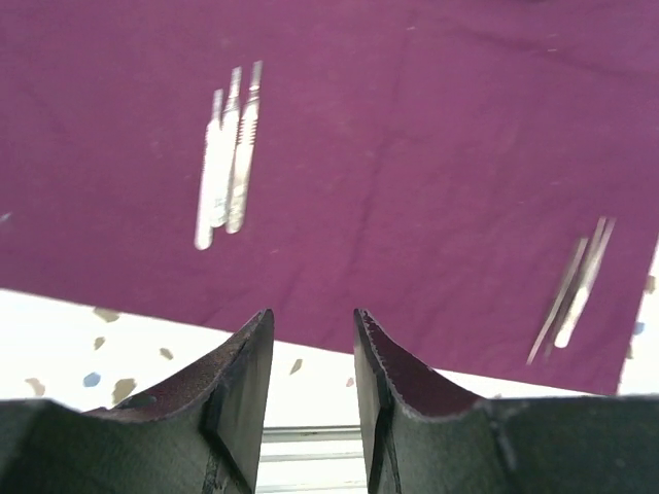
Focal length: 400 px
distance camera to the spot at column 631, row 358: 40.9 cm
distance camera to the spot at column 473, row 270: 36.6 cm
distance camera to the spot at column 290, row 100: 32.2 cm
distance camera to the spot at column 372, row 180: 34.0 cm
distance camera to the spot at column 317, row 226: 33.7 cm
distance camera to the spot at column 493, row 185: 36.0 cm
